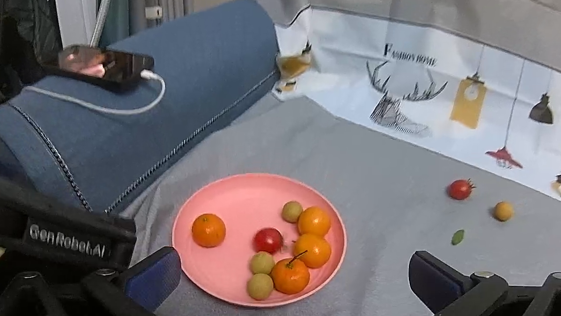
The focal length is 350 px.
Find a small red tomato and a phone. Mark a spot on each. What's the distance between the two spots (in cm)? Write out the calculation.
Small red tomato: at (268, 239), depth ≈ 38.4 cm
Phone: at (116, 70), depth ≈ 38.4 cm
Difference in the image plane ≈ 27.5 cm
Depth difference = 38.4 - 38.4 = 0.0 cm
Straight-line distance = √(difference in the image plane² + depth difference²) = √(27.5² + 0.0²) = 27.5 cm
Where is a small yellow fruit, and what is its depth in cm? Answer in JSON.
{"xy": [504, 209], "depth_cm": 45.7}
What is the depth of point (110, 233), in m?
0.130
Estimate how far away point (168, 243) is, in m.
0.376
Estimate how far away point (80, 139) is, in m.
0.330
